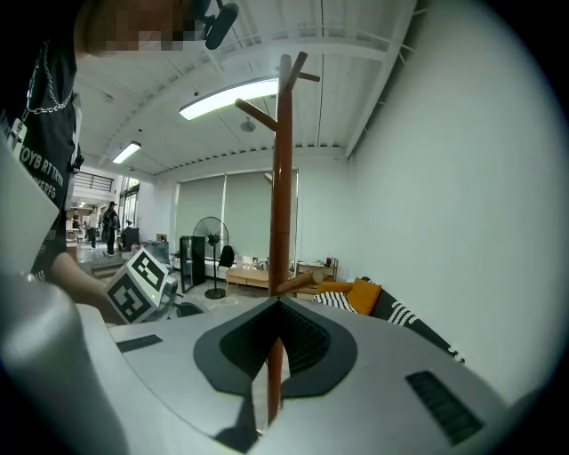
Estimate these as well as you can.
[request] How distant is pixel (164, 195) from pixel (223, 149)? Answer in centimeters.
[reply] approx 213.9 cm
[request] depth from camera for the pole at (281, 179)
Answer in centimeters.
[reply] Estimated at 16.8 cm.
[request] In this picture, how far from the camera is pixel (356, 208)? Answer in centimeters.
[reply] Approximately 195.3 cm.
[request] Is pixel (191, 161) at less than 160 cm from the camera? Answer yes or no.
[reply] No.
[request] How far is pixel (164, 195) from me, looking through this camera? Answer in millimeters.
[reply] Approximately 2739 mm.
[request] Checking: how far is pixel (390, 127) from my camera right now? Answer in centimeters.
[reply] It's about 89.8 cm away.
